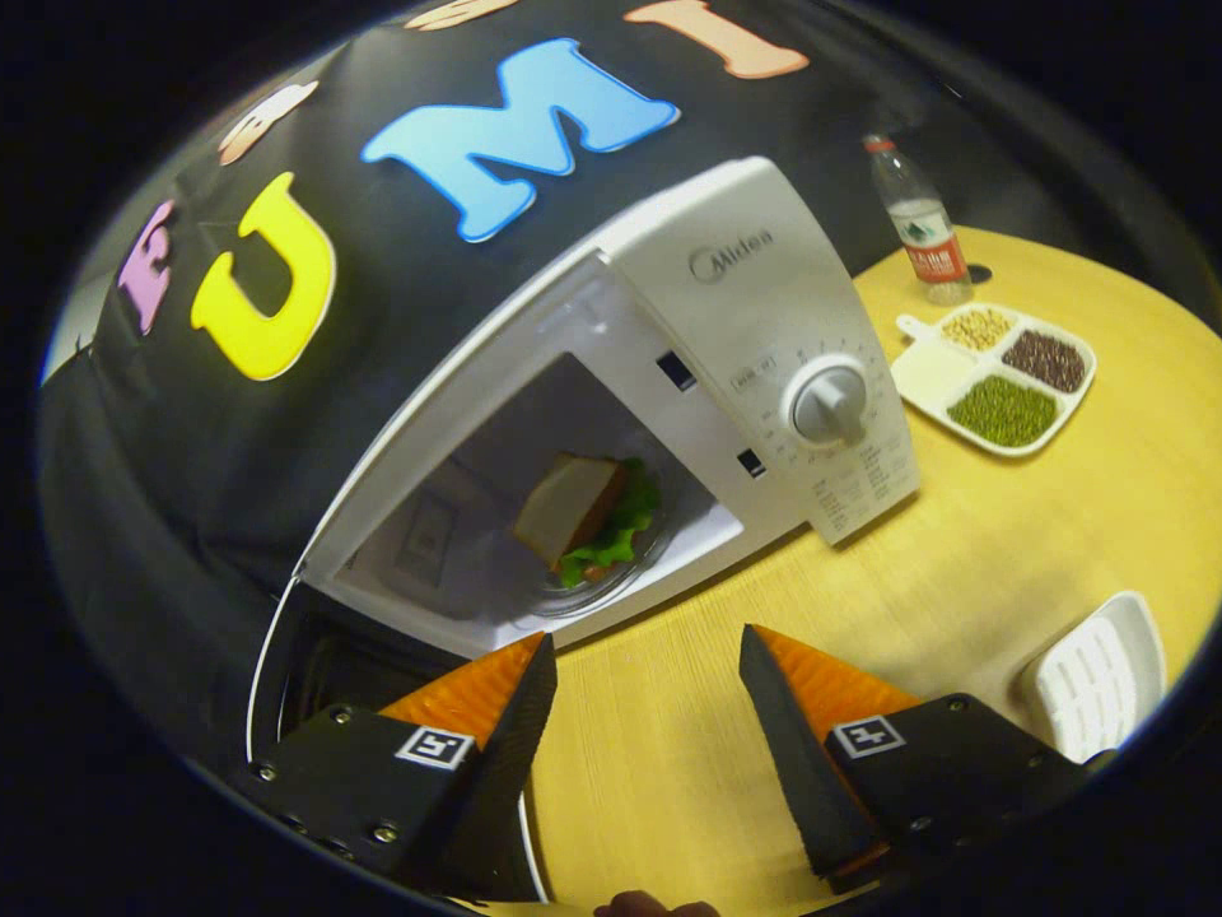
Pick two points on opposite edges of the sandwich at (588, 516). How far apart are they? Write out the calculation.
Real span ≈ 9.3 cm
Endpoints: (533, 489), (633, 538)
Apparent span = √((633 - 533)² + (538 - 489)²) = 111 px
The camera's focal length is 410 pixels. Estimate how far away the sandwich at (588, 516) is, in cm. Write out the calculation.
Depth = focal length × real span / apparent span = 410 × 9.3 / 111 = 34.4 cm
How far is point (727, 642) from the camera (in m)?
0.264
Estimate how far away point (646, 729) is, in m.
0.248
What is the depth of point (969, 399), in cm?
23.3
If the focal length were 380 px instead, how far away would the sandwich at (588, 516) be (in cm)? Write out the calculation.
Depth = focal length × real span / apparent span = 380 × 9.3 / 111 = 31.8 cm
